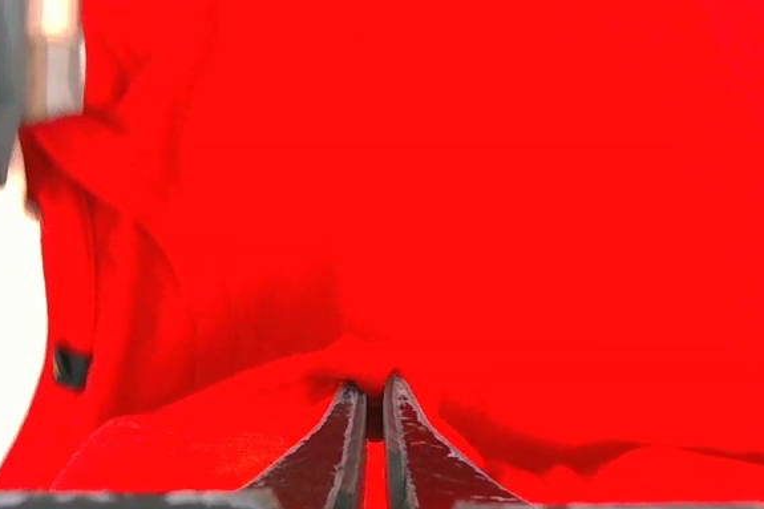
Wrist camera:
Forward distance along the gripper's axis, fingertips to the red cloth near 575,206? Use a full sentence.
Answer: Along where the gripper points, the separation between its tips and the red cloth near 575,206 is 112 millimeters.
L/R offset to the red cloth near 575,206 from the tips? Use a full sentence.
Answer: The lateral move that lines the hand up with the red cloth near 575,206 is 84 millimeters to the right.
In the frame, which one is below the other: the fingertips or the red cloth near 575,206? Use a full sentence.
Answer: In the frame, the fingertips are below the red cloth near 575,206.
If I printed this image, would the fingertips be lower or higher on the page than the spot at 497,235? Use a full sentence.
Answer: In the image, the fingertips appear lower than the spot at 497,235.
